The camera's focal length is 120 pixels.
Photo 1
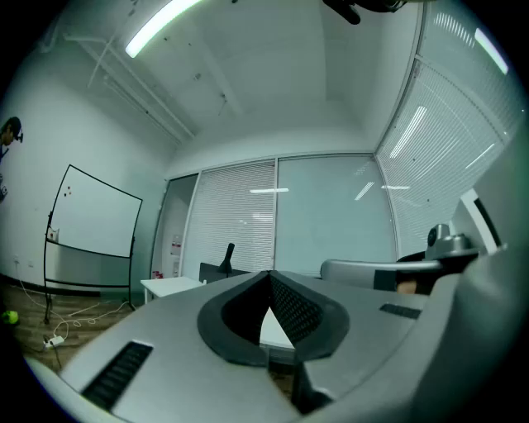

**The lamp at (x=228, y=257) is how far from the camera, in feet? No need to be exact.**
around 3ft

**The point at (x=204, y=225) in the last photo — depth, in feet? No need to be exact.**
around 5ft

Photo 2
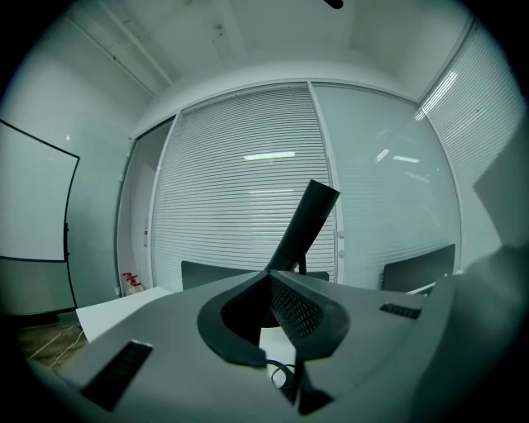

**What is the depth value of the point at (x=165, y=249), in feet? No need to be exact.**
around 2ft

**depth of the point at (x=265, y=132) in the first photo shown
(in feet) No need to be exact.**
around 6ft

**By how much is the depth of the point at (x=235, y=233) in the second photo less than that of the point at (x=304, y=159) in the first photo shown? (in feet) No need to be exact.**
3ft

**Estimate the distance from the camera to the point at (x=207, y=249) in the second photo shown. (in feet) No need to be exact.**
around 2ft

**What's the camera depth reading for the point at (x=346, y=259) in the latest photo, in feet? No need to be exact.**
around 2ft

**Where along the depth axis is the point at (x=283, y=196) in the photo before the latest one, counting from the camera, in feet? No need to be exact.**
around 5ft

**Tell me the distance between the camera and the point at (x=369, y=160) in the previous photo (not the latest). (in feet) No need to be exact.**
around 4ft

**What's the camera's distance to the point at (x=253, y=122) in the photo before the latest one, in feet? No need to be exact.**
around 6ft

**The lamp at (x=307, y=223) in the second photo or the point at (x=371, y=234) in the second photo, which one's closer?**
the lamp at (x=307, y=223) in the second photo

